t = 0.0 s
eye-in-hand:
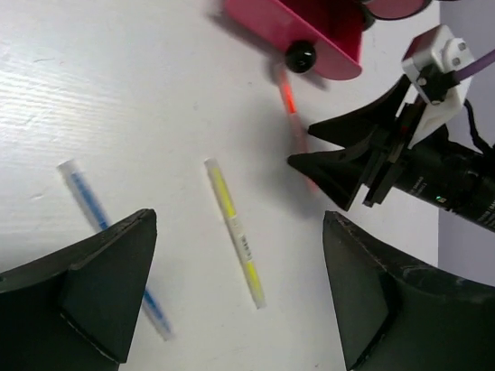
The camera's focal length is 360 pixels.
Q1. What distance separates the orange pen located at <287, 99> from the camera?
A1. About 369 millimeters.

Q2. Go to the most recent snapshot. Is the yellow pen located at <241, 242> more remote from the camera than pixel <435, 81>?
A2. Yep.

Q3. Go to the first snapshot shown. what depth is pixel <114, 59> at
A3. About 246 millimeters.

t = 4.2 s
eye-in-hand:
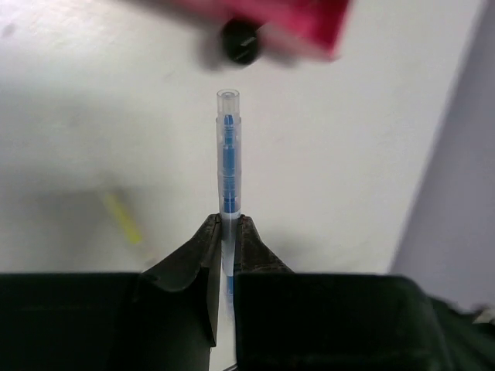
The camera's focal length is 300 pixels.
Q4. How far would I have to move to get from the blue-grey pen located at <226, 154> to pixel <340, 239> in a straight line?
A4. About 380 millimeters.

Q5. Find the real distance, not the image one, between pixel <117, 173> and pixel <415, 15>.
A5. About 398 millimeters.

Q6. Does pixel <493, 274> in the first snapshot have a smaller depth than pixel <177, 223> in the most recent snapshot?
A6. Nope.

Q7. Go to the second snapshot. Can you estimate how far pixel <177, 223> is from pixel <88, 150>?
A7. About 96 millimeters.

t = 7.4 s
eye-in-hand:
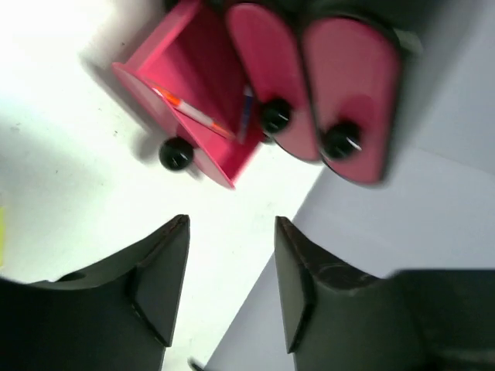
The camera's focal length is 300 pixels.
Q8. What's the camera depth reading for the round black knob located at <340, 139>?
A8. About 215 millimeters.

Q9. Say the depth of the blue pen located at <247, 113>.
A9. About 342 millimeters.

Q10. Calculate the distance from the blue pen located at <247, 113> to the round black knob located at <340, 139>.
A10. About 151 millimeters.

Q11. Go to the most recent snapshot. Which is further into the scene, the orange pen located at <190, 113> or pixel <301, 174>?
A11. Pixel <301, 174>.

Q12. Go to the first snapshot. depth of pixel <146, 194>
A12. About 263 millimeters.

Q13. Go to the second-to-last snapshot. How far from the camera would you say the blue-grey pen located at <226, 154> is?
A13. About 121 millimeters.

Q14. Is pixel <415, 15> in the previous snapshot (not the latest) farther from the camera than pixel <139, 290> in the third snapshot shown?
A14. Yep.

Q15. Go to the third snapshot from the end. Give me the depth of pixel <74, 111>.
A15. About 228 millimeters.

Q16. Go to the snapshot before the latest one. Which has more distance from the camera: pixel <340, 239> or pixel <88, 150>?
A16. Pixel <340, 239>.

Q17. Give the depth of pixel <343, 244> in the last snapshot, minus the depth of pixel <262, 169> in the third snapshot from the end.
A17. 347 millimeters.

